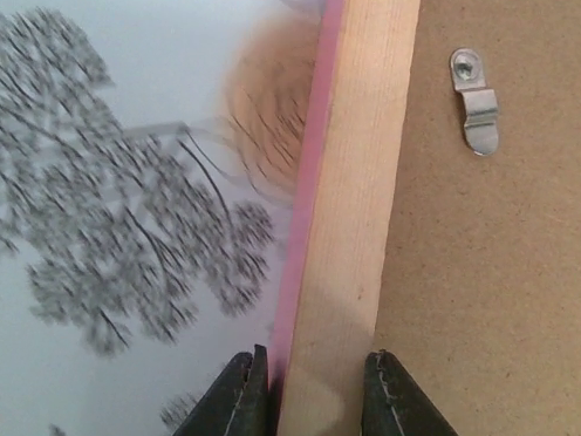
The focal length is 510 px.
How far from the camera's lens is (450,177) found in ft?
0.367

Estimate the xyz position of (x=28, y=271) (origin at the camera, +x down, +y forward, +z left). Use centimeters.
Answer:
(1.0, 10.0, 5.1)

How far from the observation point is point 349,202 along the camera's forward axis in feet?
0.293

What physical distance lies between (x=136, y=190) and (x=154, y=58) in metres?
0.028

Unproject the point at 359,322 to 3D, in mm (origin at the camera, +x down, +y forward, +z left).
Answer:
(18, 89, -12)

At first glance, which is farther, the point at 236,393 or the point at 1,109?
the point at 1,109

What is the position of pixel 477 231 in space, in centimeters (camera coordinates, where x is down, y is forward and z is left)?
(0.3, 11.3, -4.2)

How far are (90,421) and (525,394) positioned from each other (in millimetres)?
94

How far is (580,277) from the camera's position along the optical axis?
119 millimetres

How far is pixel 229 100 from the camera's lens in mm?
108

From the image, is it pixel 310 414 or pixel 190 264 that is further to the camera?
pixel 190 264

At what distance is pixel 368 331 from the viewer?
89 millimetres

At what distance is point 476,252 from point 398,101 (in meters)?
0.042

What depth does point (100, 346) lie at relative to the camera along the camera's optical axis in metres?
0.102

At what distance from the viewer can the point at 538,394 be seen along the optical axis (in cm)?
11.6

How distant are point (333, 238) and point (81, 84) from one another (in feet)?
0.197

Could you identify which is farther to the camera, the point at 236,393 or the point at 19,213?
the point at 19,213

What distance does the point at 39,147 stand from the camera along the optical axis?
10.1cm

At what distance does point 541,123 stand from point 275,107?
6.3cm

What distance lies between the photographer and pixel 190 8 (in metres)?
0.107

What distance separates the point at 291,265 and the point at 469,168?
47 mm
